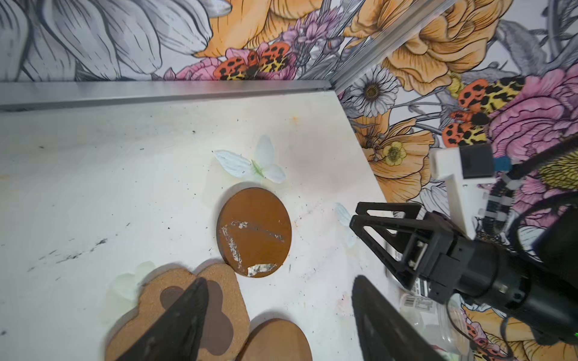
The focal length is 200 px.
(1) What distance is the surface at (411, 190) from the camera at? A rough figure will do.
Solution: approximately 22 inches
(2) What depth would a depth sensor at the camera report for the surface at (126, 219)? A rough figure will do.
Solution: approximately 8 inches
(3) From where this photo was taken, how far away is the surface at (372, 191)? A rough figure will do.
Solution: approximately 20 inches
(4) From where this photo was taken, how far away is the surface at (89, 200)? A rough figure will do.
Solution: approximately 7 inches
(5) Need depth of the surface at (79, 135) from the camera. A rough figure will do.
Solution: approximately 8 inches
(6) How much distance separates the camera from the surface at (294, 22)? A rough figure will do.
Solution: approximately 12 inches
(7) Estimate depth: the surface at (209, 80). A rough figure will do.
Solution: approximately 13 inches
